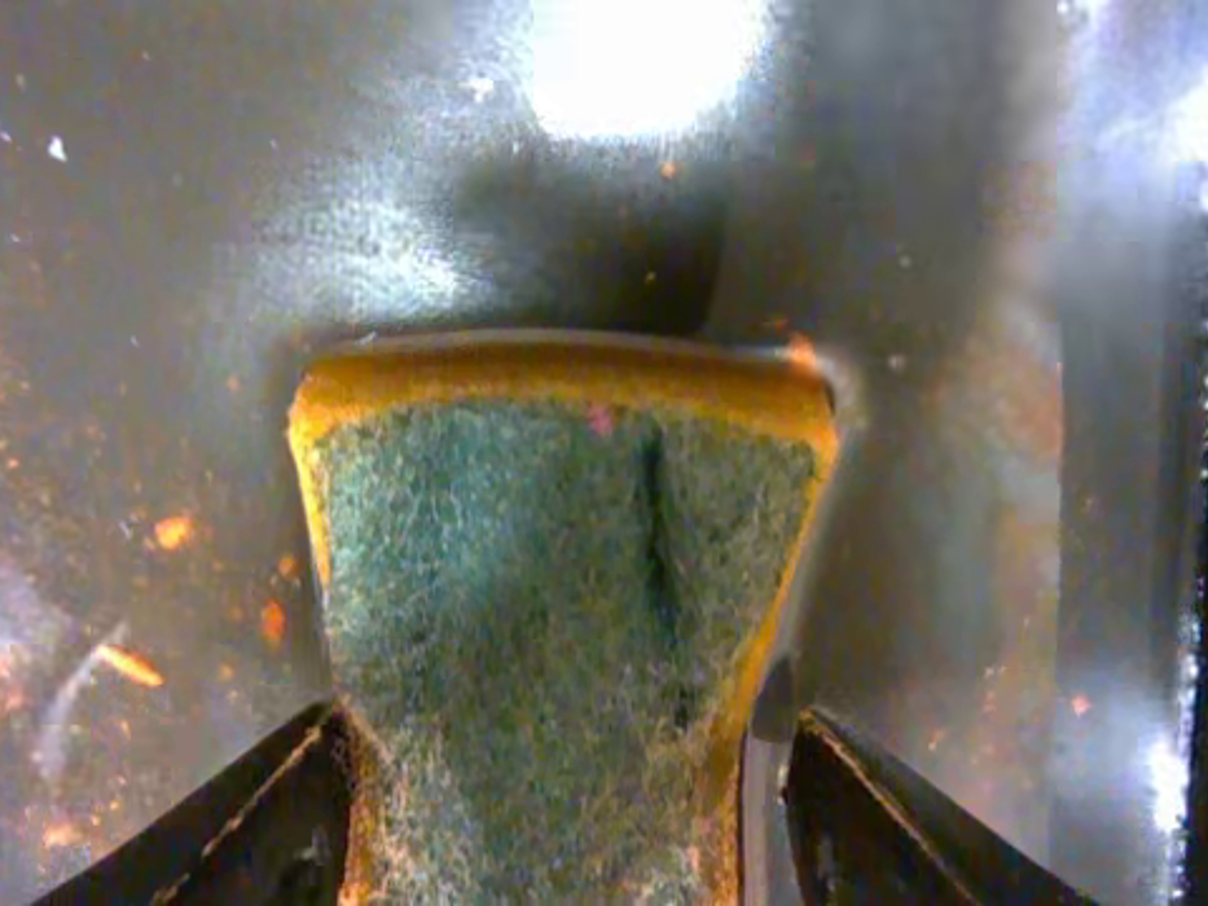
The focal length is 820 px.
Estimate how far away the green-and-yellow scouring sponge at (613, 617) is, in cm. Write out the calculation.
Real size ~ 4.7 cm
Opposite edges: (323, 617), (781, 617)
Size in the image = 781 - 323 = 458 px
Depth = focal length * real size / size in the image = 820 * 4.7 / 458 = 8.4 cm
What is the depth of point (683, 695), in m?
0.08
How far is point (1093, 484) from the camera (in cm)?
9.6
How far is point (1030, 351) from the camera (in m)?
0.09
